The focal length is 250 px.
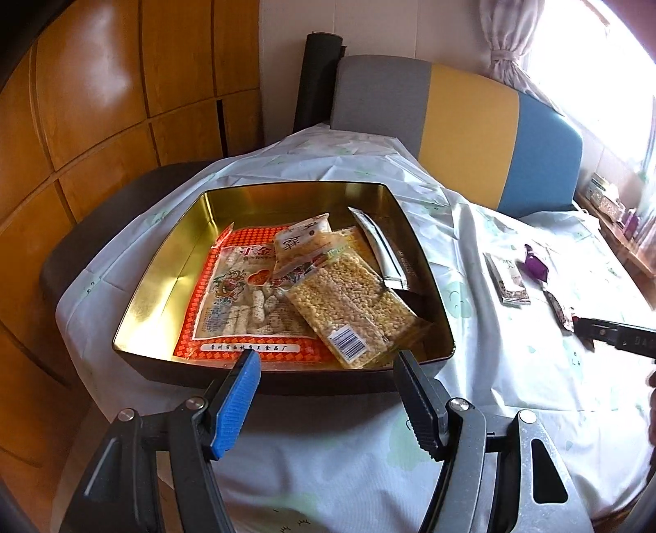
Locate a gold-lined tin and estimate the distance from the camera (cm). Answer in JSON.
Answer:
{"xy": [164, 270], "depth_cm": 24.8}

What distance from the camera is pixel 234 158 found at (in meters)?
0.586

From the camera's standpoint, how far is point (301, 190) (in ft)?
1.145

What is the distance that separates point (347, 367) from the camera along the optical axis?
0.181m

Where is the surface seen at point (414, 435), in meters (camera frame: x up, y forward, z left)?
(-0.116, 0.162, -0.069)

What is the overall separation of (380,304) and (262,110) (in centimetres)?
146.5

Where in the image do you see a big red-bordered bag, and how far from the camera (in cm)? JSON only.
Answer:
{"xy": [238, 295], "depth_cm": 24.3}

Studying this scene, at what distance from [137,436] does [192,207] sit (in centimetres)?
32.2

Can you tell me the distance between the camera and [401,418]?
0.567 ft

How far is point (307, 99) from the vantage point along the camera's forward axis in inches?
35.60

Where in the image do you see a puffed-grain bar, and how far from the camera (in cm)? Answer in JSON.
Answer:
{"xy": [348, 303], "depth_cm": 20.9}

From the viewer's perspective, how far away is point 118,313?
9.35 inches

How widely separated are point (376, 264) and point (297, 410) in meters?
0.151

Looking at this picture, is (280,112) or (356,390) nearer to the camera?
(356,390)

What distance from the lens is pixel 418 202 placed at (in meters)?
0.406

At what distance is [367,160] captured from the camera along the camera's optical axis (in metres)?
0.518

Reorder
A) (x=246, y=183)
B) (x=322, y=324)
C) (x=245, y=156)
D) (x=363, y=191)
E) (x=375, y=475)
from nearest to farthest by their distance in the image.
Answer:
(x=375, y=475), (x=322, y=324), (x=363, y=191), (x=246, y=183), (x=245, y=156)

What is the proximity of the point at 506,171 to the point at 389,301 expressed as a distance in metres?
0.966

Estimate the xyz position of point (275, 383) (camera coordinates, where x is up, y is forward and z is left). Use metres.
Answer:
(-0.069, 0.165, 0.035)

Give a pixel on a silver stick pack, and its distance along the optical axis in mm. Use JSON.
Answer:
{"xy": [383, 250], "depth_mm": 247}

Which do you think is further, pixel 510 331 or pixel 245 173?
pixel 245 173
